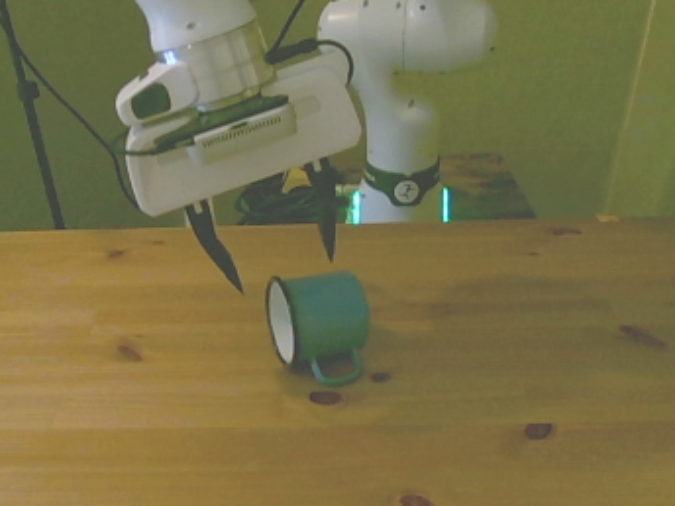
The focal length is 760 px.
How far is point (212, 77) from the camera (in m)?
0.583
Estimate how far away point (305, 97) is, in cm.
62.9
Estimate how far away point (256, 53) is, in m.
0.595
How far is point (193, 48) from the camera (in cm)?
57.4
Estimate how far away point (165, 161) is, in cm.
62.9
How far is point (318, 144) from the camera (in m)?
0.644
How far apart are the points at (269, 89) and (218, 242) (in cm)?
14.0
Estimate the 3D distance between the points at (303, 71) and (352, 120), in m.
0.059
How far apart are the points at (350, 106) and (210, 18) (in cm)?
13.8
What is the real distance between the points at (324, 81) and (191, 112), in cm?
11.2
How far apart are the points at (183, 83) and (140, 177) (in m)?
0.089
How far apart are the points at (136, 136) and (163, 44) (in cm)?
7.5
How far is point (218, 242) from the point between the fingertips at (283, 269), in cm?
7.0
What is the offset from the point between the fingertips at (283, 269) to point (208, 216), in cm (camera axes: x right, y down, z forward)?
-6.4, -4.5, -4.4
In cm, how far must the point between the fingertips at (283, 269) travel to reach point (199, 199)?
10.7
